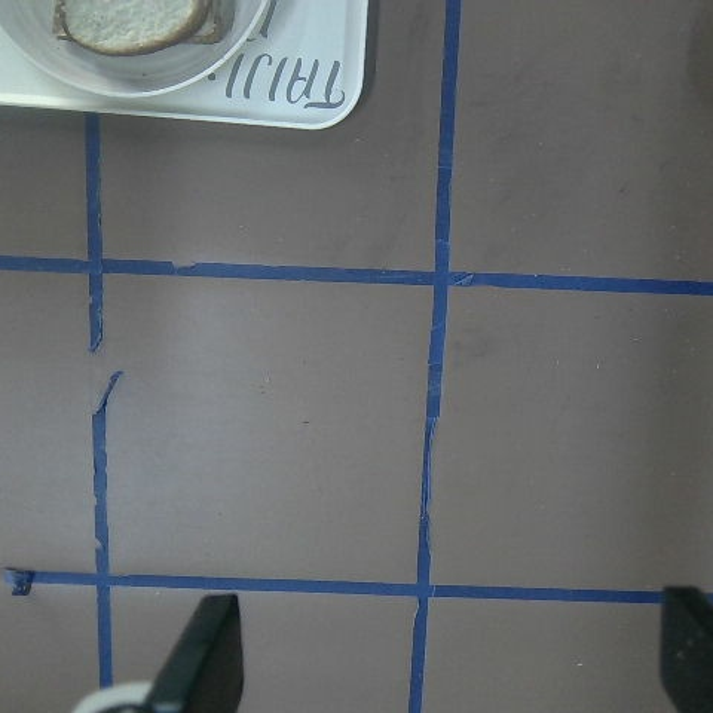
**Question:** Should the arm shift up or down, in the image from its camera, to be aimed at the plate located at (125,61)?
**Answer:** up

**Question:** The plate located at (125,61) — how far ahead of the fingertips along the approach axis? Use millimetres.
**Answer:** 325

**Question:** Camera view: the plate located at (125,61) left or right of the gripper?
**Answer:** left

